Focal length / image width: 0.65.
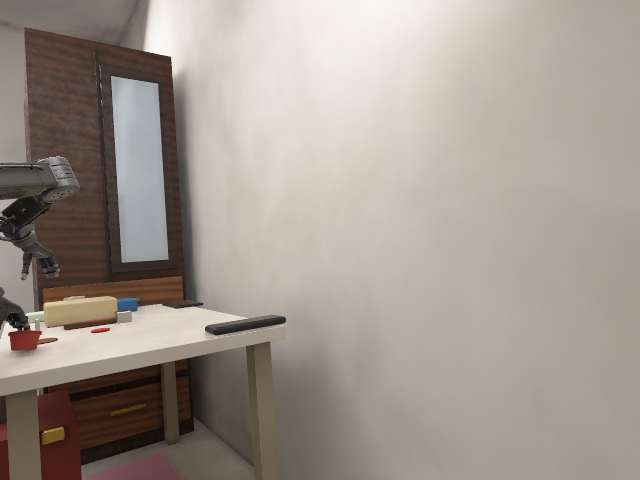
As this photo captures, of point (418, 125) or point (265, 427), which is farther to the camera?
point (265, 427)

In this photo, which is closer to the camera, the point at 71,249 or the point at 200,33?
the point at 71,249

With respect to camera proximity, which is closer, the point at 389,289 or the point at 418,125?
the point at 418,125

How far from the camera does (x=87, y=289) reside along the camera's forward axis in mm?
2123

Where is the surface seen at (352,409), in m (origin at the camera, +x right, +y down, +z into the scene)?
(0.102, 0.531, 1.328)

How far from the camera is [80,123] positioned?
7.097 ft

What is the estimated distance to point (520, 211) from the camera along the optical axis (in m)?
0.855

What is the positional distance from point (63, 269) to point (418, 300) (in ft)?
5.944

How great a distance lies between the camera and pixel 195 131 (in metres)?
2.379

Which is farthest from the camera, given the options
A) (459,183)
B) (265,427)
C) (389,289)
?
(265,427)

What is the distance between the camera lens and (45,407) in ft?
4.963

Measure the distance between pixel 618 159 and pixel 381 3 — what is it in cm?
74.8

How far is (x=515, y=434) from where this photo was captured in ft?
2.901

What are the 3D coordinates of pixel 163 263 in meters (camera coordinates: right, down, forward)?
(-0.863, 0.130, 2.336)

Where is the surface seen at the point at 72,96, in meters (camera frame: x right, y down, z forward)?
(-1.256, -0.728, 2.150)

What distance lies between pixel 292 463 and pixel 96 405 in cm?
111.2

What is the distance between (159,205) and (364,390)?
1.617 m

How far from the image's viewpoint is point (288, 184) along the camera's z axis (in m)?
1.584

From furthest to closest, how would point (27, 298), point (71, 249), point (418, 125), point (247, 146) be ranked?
point (27, 298)
point (71, 249)
point (247, 146)
point (418, 125)

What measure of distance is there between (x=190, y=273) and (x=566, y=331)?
2.157m

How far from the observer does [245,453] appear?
2.008m

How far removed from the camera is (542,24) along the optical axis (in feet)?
2.638

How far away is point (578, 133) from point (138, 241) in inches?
82.60
